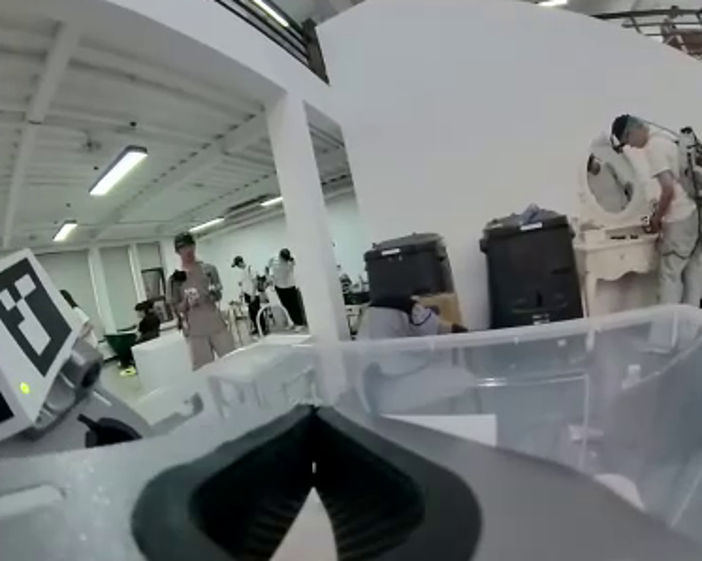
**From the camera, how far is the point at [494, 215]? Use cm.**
229.9 cm

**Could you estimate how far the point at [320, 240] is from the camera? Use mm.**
2010 mm

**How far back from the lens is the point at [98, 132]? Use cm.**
173.5 cm

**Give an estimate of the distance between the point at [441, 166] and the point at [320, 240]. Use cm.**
129.6 cm

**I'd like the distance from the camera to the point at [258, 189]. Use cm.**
450.8 cm

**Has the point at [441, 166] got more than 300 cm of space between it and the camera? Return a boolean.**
False

